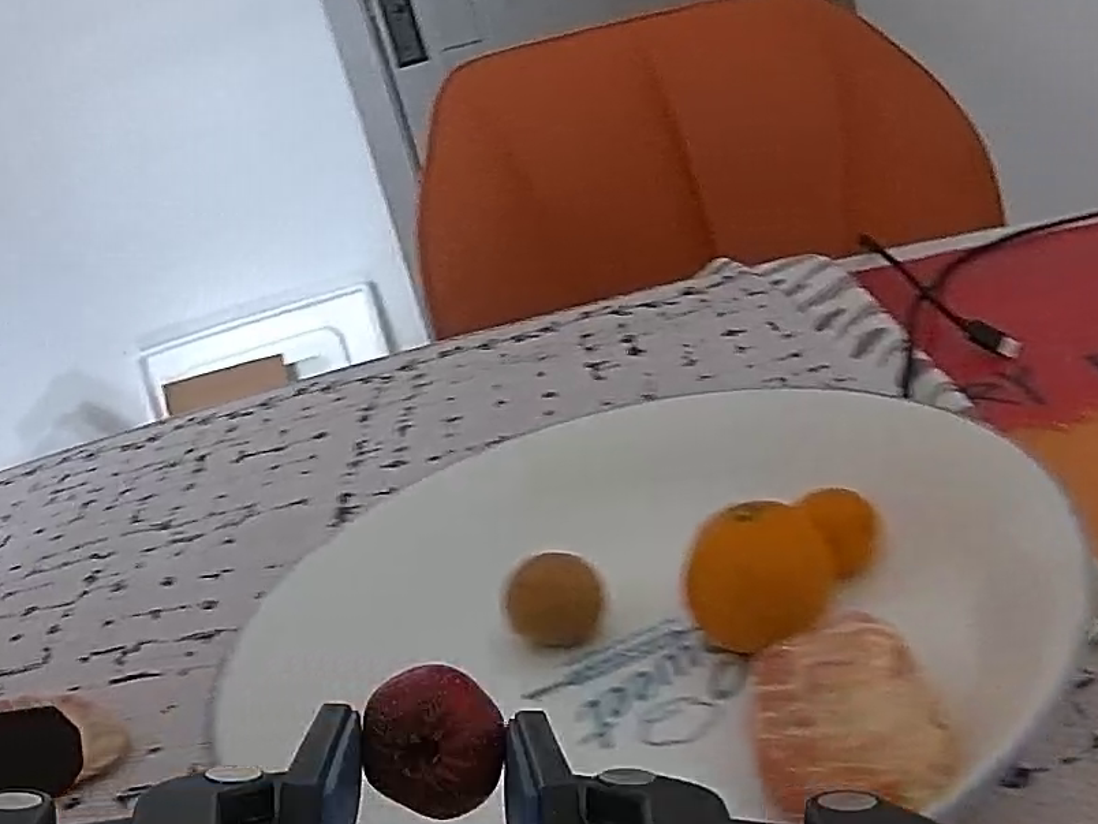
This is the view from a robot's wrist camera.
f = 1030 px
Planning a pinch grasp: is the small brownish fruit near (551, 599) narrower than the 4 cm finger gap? Yep
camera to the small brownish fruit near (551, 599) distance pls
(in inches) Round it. It's roughly 10 in from the lens.
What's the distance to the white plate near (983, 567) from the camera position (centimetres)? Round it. It's roughly 21 cm from the lens.
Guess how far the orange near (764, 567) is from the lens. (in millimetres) I'd estimate 231 mm.
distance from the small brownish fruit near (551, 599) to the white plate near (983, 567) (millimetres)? Approximately 110 mm.
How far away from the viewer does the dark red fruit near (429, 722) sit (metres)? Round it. 0.13 m or so.
